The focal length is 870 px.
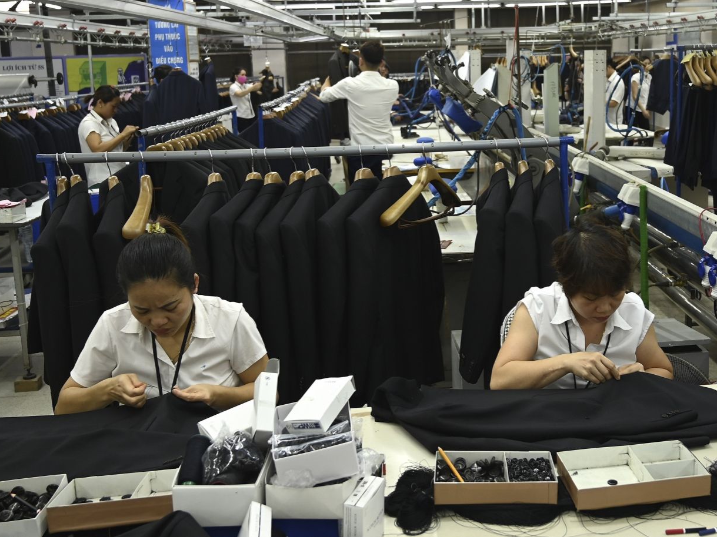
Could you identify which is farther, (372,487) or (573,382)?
(573,382)

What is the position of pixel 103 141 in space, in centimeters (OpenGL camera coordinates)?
(-175, 87, -605)

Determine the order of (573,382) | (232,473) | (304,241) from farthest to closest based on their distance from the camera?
(304,241) > (573,382) > (232,473)

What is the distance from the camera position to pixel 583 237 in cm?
211

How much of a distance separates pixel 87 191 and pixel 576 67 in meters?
8.17

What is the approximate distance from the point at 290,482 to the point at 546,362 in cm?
88

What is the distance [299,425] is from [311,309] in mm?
1268

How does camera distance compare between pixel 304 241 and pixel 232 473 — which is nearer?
pixel 232 473

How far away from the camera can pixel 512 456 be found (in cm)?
170

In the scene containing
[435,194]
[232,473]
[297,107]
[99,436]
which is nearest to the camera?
[232,473]

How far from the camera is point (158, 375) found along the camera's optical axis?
7.21 feet

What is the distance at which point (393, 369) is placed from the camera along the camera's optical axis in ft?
9.34

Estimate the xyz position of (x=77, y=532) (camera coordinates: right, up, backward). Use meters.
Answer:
(-0.49, -0.46, -1.56)

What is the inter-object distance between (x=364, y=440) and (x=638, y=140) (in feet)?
19.7

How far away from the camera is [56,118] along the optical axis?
326 inches

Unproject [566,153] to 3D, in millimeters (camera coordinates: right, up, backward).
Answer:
(702, 390, -2885)

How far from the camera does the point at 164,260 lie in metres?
2.06

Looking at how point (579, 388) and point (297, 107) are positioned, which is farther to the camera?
point (297, 107)

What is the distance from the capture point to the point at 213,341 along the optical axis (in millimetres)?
2216

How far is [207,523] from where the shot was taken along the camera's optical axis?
147cm

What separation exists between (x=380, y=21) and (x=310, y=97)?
246 cm

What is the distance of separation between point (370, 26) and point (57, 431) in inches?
497

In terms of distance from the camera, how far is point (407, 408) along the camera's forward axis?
6.34 feet
